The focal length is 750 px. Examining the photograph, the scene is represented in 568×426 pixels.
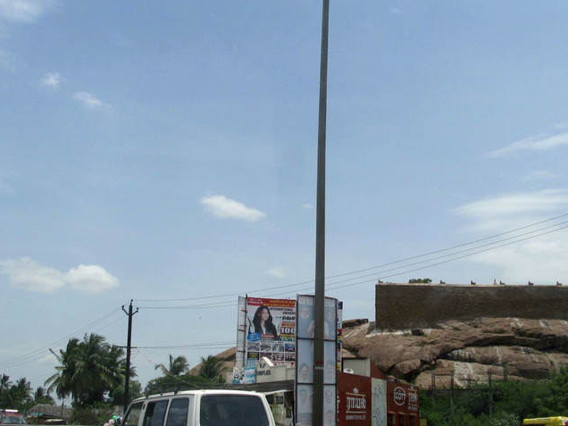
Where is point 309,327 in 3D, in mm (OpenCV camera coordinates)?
(990, 4408, 28568)

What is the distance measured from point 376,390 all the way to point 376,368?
2322cm

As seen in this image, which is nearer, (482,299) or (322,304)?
(322,304)

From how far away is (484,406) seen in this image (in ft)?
121

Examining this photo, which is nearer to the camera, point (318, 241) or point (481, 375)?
point (318, 241)

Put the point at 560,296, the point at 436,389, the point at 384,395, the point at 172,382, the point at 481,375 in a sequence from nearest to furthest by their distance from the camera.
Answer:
1. the point at 384,395
2. the point at 436,389
3. the point at 481,375
4. the point at 560,296
5. the point at 172,382

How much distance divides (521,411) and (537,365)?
955 inches

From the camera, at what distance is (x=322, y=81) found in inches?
637

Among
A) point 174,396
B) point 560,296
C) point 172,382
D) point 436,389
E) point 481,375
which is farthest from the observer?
point 172,382

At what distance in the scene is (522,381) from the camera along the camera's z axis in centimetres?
4167

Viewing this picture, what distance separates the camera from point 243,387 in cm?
4292

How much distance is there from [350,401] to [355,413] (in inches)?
29.2

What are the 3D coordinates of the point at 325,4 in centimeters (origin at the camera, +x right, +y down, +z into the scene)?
(93, -454, 1650)

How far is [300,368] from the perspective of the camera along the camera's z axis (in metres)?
28.0

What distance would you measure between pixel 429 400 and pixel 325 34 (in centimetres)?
3042

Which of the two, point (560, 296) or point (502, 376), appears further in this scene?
point (560, 296)

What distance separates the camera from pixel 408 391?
34.5 metres

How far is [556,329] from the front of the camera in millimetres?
59643

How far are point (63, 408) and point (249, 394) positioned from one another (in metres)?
75.0

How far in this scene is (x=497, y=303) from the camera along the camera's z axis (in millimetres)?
65049

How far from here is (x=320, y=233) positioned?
15401 millimetres

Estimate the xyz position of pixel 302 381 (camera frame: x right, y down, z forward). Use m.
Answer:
(0.70, 6.40, 28.07)

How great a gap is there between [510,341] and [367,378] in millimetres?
31775
